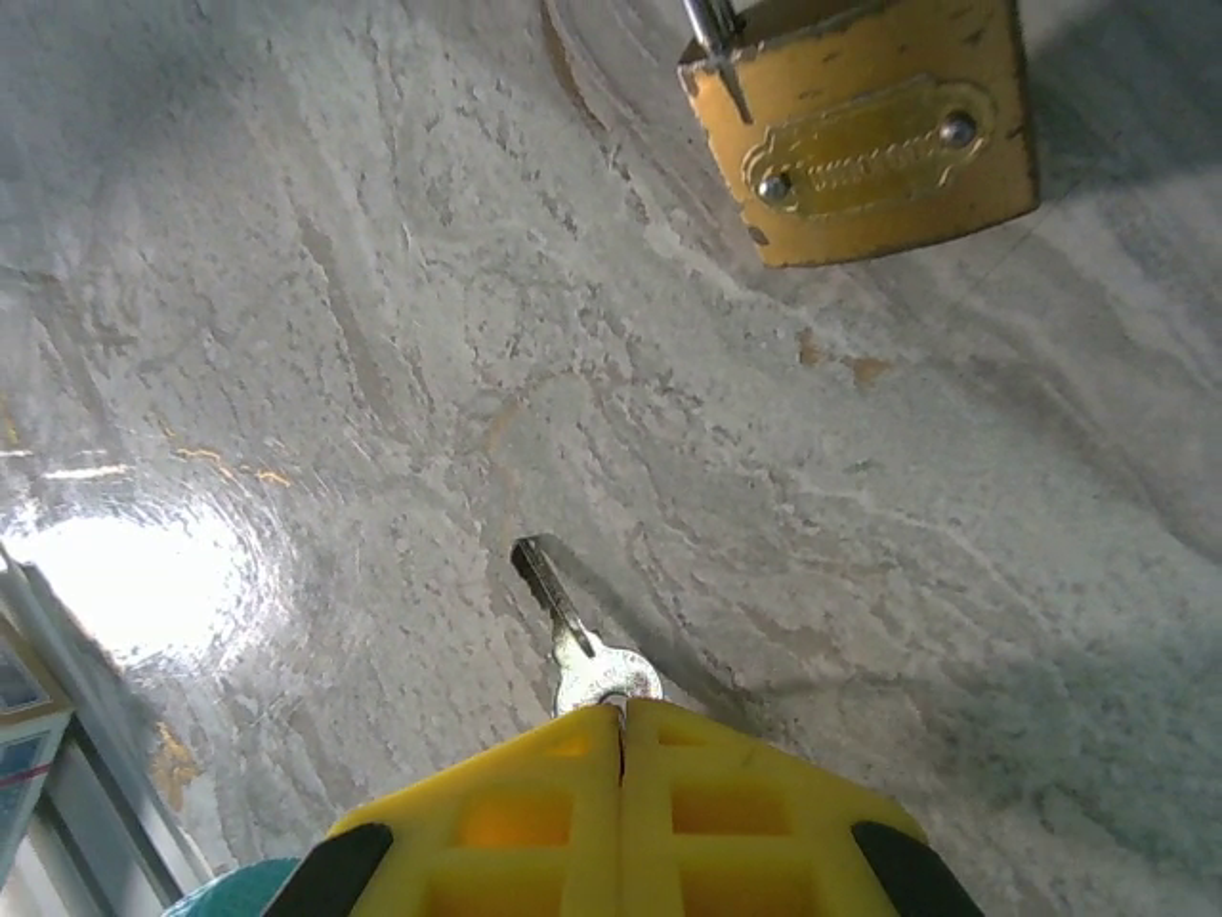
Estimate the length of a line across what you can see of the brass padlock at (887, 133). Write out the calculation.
Physical size ≈ 3.0 cm
Edge pixels: (705, 133), (1028, 133)
Size in the image = 1028 − 705 = 323 px
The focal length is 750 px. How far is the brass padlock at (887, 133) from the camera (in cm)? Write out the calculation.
Depth = focal length × physical size ÷ size in the image = 750 × 3.0 ÷ 323 = 7.0 cm
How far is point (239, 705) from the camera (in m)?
0.154
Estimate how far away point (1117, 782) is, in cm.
8.0
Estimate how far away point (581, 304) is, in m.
0.109
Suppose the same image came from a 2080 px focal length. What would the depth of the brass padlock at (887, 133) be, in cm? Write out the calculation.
Depth = focal length × physical size ÷ size in the image = 2080 × 3.0 ÷ 323 = 19.3 cm
